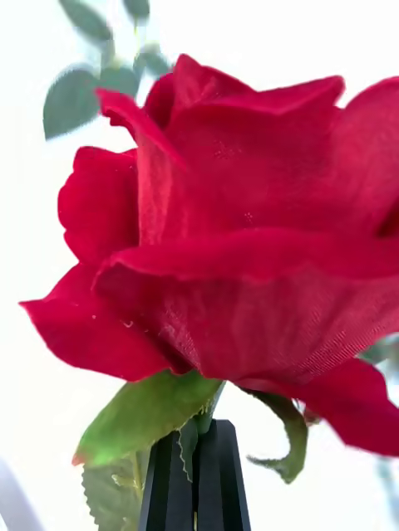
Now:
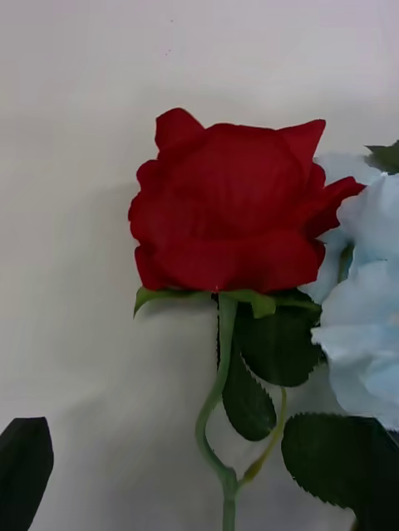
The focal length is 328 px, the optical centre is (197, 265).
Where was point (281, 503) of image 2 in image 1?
out of view
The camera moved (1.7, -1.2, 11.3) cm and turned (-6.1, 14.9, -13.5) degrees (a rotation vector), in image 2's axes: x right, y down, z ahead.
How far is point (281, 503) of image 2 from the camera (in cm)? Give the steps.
Match in image 1: out of view, so can't triangulate
Depth ≈ 17.3 cm
